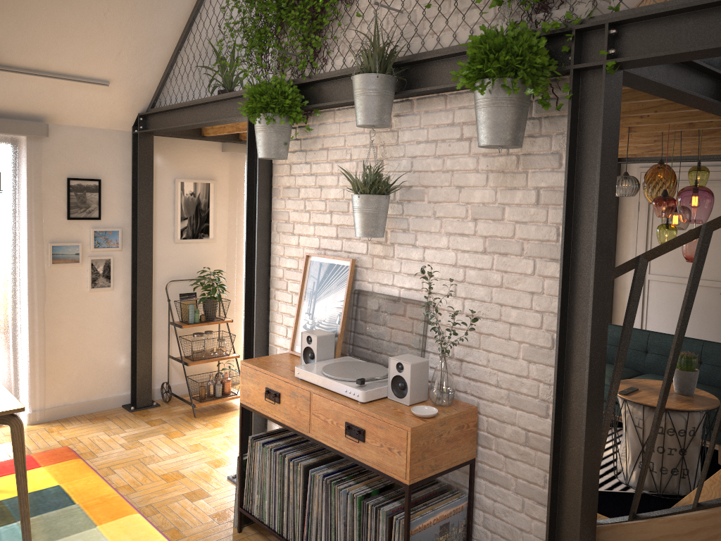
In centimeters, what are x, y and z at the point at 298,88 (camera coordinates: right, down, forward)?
(-36, -89, 358)

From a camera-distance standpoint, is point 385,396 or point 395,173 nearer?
point 385,396

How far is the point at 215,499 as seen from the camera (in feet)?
12.5

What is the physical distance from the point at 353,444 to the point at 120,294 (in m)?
3.36

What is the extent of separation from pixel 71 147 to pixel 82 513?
281cm

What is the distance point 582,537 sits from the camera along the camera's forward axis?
2.33 m

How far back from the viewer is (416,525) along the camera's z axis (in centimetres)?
254

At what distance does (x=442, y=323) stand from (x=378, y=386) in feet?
1.38

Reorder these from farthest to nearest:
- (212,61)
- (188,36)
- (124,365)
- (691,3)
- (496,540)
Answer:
(124,365) > (212,61) > (188,36) > (496,540) > (691,3)

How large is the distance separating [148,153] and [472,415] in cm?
372

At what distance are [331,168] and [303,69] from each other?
0.60 metres

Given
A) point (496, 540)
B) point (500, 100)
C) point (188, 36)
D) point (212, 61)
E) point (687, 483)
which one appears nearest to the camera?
point (500, 100)

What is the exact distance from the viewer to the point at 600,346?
2.32 meters

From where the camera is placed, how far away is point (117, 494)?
382 cm

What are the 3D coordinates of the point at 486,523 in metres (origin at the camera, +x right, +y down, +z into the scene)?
(0.55, 1.23, 2.75)

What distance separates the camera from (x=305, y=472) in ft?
9.85

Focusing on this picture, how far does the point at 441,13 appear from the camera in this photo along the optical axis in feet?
9.28

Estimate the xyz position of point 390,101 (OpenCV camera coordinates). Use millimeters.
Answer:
(140, -667, 2911)

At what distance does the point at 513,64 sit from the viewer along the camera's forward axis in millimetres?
2287

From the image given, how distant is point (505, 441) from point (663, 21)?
5.69 feet

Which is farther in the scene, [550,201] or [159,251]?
[159,251]

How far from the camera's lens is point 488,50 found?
2332 mm

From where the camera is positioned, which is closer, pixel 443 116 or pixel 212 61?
pixel 443 116
